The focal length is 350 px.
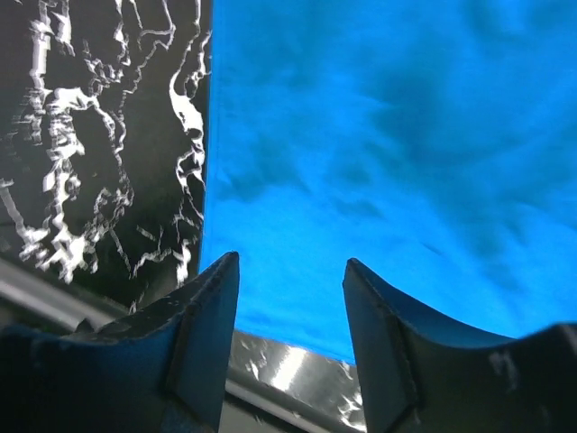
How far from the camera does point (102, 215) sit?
25.4 cm

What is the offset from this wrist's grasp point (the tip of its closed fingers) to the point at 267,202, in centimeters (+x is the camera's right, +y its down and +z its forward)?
(-1.3, -3.0, 6.5)

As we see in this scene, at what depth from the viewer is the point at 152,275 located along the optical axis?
0.265m

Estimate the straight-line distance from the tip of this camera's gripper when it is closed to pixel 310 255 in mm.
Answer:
75

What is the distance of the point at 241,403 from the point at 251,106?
244mm

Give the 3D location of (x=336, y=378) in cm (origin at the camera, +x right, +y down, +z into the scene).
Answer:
(3.3, 11.8, 26.2)

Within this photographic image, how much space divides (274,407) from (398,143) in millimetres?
234

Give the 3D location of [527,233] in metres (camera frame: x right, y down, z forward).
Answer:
(0.124, 0.007, 0.184)

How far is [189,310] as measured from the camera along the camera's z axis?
0.090 m

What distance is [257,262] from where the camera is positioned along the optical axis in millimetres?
233

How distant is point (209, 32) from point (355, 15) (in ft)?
0.258

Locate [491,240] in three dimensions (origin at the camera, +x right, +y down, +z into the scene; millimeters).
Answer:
(108, 11, 189)

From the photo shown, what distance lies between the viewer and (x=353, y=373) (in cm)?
25.6

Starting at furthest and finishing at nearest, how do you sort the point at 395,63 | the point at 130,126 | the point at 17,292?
the point at 17,292 → the point at 130,126 → the point at 395,63

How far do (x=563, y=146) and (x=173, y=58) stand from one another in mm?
205

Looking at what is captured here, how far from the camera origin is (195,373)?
0.085 meters

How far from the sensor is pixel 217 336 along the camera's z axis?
0.109m

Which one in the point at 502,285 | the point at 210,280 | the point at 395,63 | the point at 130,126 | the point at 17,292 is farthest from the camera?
the point at 17,292

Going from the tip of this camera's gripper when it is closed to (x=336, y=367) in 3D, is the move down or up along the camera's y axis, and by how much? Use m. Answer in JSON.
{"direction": "down", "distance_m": 0.088}

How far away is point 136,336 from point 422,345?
0.182ft

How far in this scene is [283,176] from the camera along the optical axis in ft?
0.674

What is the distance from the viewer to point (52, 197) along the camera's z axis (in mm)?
259

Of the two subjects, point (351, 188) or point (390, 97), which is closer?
point (390, 97)

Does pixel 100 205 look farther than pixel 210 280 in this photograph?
Yes

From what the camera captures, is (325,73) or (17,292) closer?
(325,73)

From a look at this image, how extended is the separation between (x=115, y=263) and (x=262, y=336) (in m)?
0.126

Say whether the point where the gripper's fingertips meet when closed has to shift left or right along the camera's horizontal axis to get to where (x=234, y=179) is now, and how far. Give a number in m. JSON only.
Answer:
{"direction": "left", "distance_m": 0.033}
